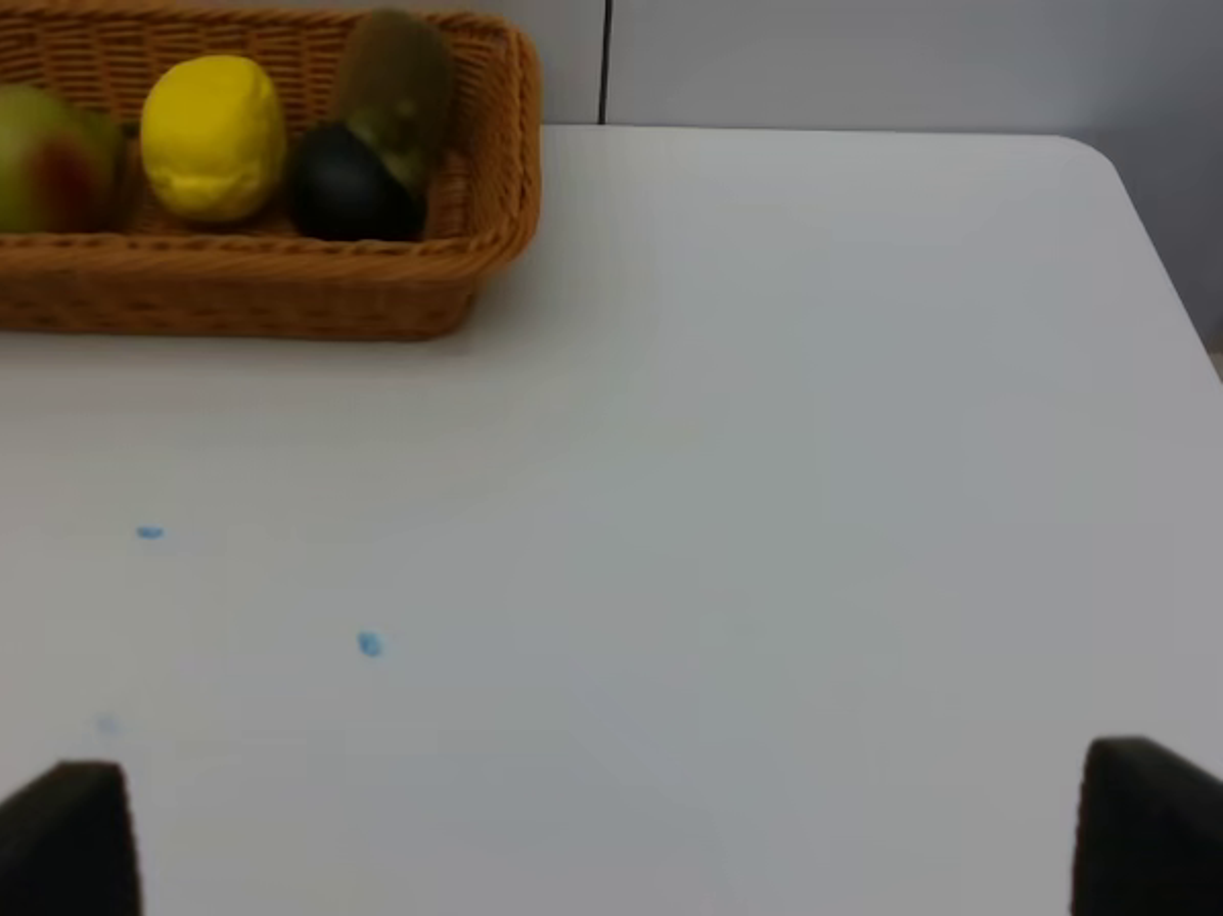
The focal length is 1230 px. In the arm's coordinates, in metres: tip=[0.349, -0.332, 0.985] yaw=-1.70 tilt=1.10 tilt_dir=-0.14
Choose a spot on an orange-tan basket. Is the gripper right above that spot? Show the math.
Orange-tan basket: at (144, 277)
Where the gripper would land: below the image
Error right in the image ≈ -0.166 m
Error up in the image ≈ 0.329 m
Image right, in the arm's axes = (cos(yaw), sin(yaw)) = (cos(-1.70), sin(-1.70)) = (-0.129, -0.992)
Image up, in the arm's axes = (-sin(yaw), cos(yaw)) = (0.992, -0.129)
Move = error right × image right + error up × image up = -0.166 × (-0.129, -0.992) + 0.329 × (0.992, -0.129) = (0.348, 0.122) m
New position = tip + move = (0.349, -0.332) + (0.348, 0.122) = (0.697, -0.210) m
Distance to move = √(0.348² + 0.122²) = 0.369 m
Lined up (within 0.02 m)? 0.369 ≥ 0.02, so no
